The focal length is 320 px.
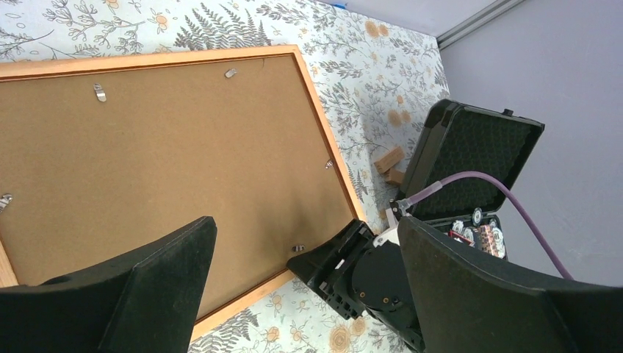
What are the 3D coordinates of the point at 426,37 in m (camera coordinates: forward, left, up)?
(0.809, -0.292, 0.368)

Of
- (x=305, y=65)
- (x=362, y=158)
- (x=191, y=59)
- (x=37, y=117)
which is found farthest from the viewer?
(x=362, y=158)

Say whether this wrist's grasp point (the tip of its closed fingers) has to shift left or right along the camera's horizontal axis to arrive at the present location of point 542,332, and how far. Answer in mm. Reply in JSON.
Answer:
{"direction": "right", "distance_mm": 46}

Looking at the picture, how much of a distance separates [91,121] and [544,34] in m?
0.876

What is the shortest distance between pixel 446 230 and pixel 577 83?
1.425ft

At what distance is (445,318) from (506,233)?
0.833m

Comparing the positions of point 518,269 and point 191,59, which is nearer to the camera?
point 518,269

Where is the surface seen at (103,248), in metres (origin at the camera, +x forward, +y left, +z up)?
(0.327, 0.219, -0.071)

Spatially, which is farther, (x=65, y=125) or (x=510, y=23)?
(x=510, y=23)

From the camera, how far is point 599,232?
65.5 cm

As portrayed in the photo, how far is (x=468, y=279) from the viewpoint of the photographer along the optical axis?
3.33 inches

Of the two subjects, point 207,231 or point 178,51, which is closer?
point 207,231

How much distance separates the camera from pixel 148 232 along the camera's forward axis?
0.354 meters

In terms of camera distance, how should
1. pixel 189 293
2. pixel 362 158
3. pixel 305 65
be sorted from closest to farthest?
pixel 189 293 < pixel 305 65 < pixel 362 158

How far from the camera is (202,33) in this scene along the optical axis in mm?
452

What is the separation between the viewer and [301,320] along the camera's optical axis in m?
0.448

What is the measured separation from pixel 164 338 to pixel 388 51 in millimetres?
723

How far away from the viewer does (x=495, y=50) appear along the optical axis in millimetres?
777

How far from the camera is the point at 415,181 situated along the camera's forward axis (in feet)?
1.700

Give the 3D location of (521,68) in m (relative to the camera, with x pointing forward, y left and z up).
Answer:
(0.737, -0.491, 0.262)

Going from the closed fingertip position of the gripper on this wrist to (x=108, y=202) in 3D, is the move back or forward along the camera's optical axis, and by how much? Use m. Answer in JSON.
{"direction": "forward", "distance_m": 0.191}

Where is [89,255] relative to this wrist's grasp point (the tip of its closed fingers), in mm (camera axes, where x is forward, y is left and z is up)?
(170, 226, -58)

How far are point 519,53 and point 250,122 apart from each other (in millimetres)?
675

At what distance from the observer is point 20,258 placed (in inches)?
11.42

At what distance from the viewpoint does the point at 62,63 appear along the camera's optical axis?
1.111 feet

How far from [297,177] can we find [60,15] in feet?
1.136

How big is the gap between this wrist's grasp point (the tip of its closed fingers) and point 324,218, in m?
0.353
